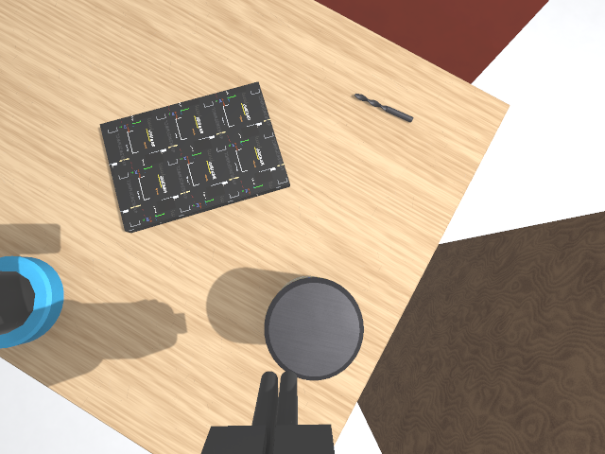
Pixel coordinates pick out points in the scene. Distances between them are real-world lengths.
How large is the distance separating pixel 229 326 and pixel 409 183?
25.2 cm

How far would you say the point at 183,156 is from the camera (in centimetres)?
35.1

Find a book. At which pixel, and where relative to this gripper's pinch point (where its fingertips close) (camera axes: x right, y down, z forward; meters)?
(193, 157), offset (-0.108, -0.148, 0.210)

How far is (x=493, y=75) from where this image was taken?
1.267 m

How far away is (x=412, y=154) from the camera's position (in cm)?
37.2

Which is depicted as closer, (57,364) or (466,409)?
(57,364)

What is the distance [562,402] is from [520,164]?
107.3cm

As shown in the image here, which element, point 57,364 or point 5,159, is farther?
point 5,159

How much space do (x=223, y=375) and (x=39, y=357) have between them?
189mm

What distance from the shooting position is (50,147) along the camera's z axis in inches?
14.30

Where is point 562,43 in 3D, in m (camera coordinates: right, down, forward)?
(1.038, -0.729, 1.292)

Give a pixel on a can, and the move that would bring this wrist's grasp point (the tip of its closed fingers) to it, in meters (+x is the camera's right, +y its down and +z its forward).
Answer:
(314, 328), offset (0.018, 0.001, 0.095)

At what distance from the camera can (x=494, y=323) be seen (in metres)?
0.574

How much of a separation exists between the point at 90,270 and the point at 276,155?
234mm

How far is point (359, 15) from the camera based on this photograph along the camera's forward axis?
0.728m

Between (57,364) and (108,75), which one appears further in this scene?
(108,75)

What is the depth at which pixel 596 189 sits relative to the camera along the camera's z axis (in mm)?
1211

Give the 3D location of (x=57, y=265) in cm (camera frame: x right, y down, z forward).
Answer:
(-26.1, 4.1, 34.5)

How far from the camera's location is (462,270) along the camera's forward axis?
79.0 cm
